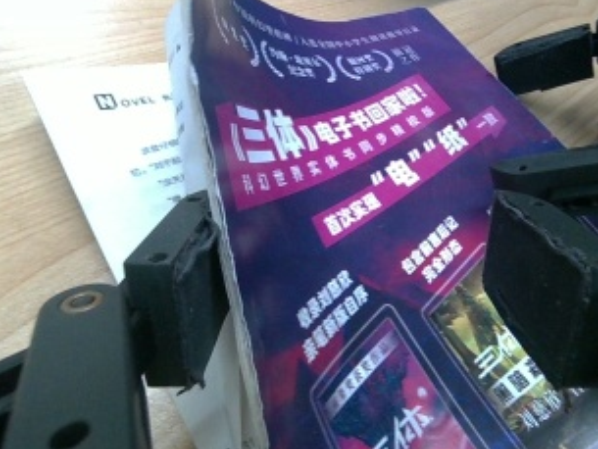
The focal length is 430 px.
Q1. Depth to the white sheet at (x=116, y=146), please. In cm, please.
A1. Roughly 14.7 centimeters.

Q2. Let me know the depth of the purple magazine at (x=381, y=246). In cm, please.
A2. Roughly 13.9 centimeters.

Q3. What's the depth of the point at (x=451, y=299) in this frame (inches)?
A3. Roughly 5.2 inches.

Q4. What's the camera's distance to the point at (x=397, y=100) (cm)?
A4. Roughly 17.5 centimeters.

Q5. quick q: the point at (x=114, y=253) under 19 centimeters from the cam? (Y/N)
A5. Y.

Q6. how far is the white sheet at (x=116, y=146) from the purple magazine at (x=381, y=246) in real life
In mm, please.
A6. Roughly 94 millimeters.

